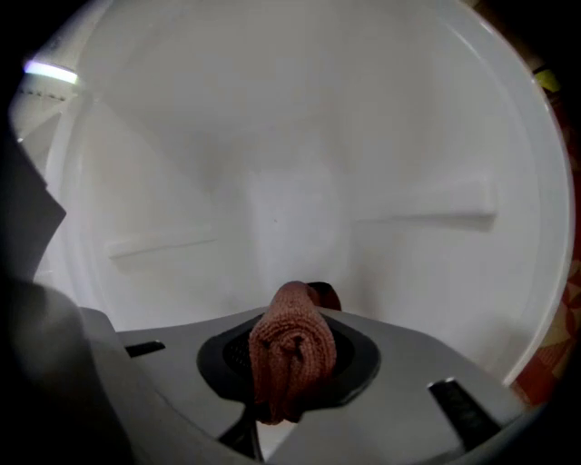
[request] What's the range from the camera to the smooth white back wall seen at <291, 135>?
[reply] 16.0 cm
[request] What is the depth value of the spot at <358, 228>?
[reply] 15.5 cm
[request] depth of the spot at <338, 131>
[reply] 14.5 cm
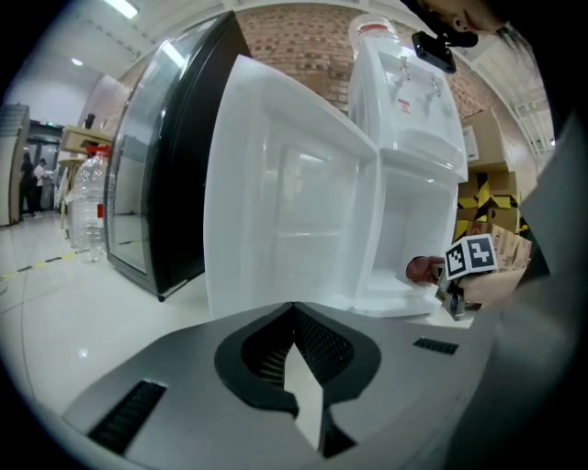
[request] What's the range from the camera to the door seen at <285, 202>?
[reply] 17.9 cm
[request] What is the depth value of the spot at <331, 171>?
[reply] 21.8 cm
[request] depth of the spot at <383, 183>
[reply] 26.8 cm
